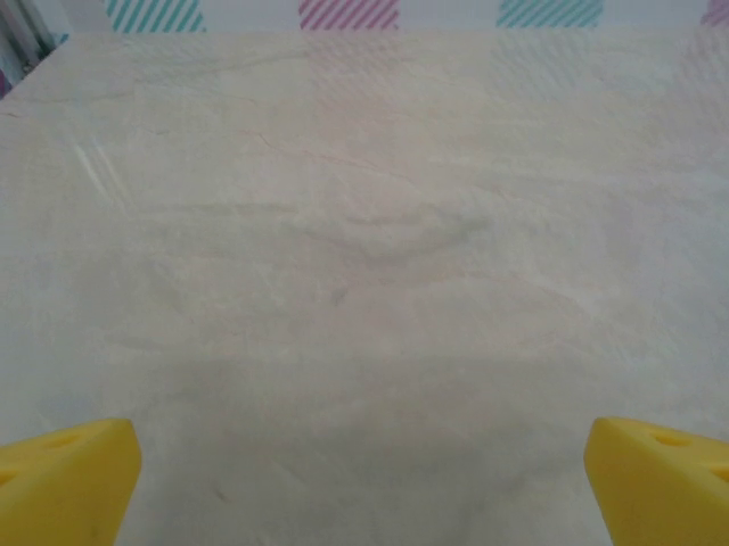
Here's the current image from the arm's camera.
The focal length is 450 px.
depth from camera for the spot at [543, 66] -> 12.9 inches.
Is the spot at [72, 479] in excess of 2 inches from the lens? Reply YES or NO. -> YES.
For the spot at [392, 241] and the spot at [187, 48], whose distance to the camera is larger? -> The spot at [187, 48].
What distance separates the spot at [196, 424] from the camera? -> 6.3 inches.
